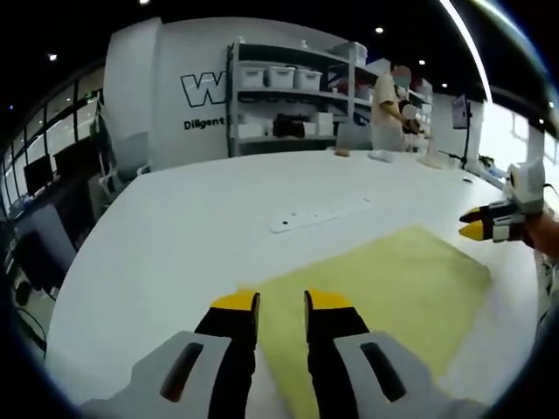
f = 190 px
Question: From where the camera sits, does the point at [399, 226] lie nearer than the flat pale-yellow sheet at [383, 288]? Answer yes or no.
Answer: no

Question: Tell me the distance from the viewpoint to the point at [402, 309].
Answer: roughly 0.16 metres

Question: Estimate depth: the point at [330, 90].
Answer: roughly 2.38 metres

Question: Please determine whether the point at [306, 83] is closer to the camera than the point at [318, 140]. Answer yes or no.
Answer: yes

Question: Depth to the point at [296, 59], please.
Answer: roughly 1.86 metres

